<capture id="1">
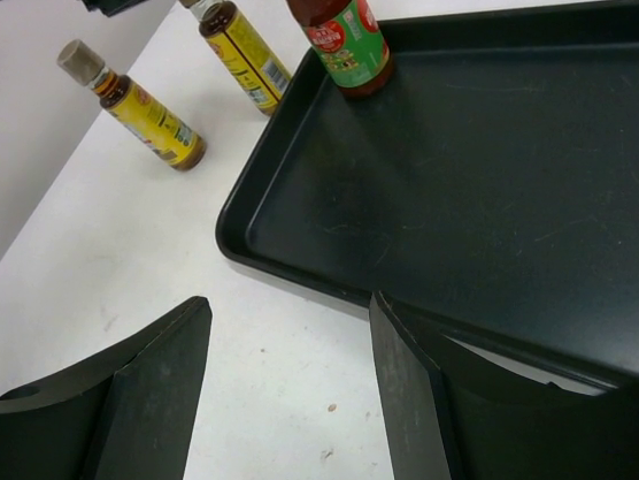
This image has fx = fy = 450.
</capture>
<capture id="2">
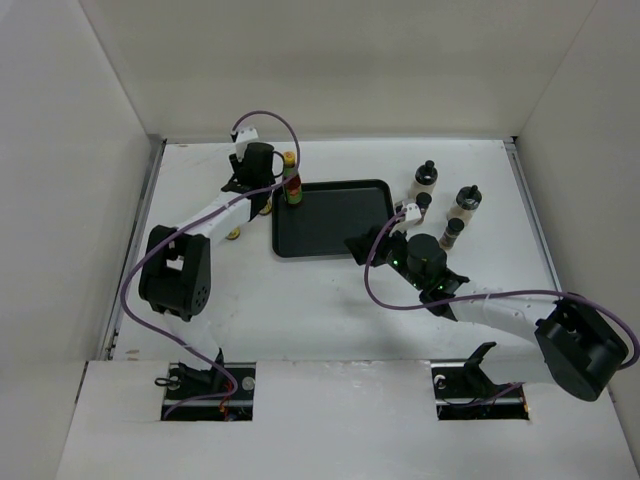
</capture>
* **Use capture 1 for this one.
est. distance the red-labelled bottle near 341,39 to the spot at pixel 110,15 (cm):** 16.5
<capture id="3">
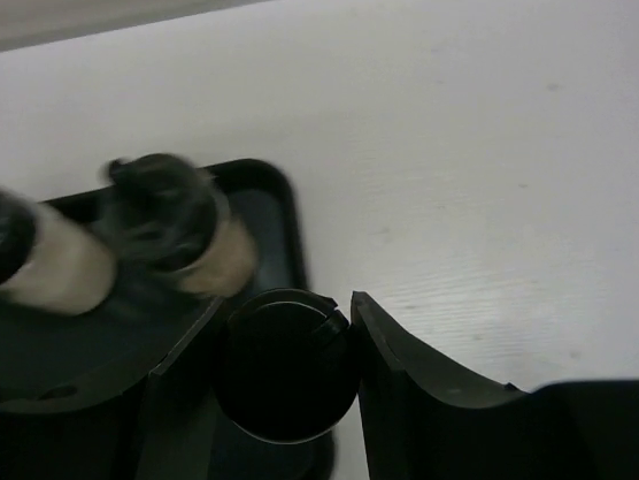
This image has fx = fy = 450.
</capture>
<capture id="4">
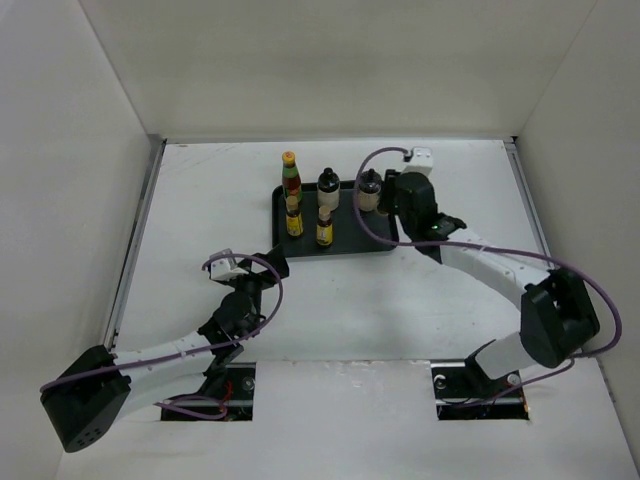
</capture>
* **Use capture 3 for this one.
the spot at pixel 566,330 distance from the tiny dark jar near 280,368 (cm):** 24.9
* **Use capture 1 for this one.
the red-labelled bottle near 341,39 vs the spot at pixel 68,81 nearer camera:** red-labelled bottle near 341,39
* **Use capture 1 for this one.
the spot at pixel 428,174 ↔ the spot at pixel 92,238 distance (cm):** 38.2
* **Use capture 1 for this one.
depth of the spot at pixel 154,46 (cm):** 64.6
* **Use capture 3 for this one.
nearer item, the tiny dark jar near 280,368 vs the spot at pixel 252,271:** tiny dark jar near 280,368
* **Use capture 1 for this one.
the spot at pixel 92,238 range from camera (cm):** 50.4
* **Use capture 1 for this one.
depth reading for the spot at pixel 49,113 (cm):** 64.5
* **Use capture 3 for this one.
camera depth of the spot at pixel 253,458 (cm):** 28.8
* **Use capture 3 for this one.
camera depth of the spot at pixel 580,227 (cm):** 32.0
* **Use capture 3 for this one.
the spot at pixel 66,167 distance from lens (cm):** 37.4
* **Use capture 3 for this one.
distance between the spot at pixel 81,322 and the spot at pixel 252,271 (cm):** 13.5
